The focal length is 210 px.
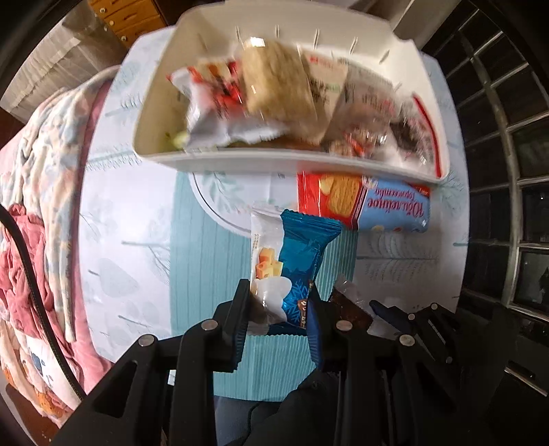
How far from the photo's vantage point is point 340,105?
7.32 inches

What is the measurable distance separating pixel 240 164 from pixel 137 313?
25.6cm

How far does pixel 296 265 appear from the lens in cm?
10.0

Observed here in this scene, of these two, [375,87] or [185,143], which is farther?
[375,87]

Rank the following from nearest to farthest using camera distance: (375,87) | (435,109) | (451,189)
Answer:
(435,109) < (375,87) < (451,189)

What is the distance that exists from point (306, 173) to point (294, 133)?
0.044 m

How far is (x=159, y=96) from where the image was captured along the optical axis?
6.76 inches

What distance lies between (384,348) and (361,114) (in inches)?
8.67

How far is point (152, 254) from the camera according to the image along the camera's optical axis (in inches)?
9.73

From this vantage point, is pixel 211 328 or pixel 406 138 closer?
pixel 211 328

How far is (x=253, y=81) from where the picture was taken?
0.131 m

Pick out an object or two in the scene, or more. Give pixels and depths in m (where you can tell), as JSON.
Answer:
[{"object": "pale blue leaf-print cloth", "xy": [137, 240], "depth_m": 0.247}, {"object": "blue snack packet", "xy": [304, 250], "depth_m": 0.101}, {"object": "white cheese snack packet", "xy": [266, 254], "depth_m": 0.104}, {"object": "dark window grille", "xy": [507, 171]}, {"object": "ribbed blue mat", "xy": [213, 260], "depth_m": 0.247}, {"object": "white bin", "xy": [240, 161]}]

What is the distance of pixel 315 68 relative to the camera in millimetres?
169

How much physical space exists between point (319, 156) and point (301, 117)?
44mm

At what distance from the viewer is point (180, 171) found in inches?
9.56

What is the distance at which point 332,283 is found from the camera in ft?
0.814

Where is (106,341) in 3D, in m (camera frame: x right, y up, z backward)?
(-0.299, -0.195, -0.253)

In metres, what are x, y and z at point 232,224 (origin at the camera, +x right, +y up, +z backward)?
(-0.048, 0.010, -0.246)
